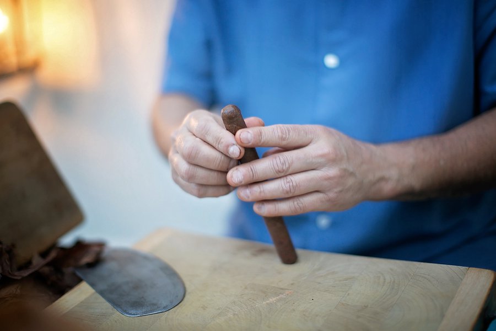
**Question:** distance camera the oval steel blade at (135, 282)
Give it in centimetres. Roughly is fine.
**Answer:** approximately 72 centimetres

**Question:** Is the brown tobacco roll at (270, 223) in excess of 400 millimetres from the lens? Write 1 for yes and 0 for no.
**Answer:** 1

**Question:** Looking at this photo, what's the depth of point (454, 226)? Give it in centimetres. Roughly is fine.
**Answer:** approximately 87 centimetres

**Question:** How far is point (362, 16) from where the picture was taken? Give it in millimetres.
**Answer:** approximately 843 millimetres

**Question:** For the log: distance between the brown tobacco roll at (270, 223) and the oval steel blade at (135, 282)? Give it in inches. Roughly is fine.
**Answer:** approximately 6 inches

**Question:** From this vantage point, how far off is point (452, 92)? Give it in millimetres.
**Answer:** approximately 837 millimetres

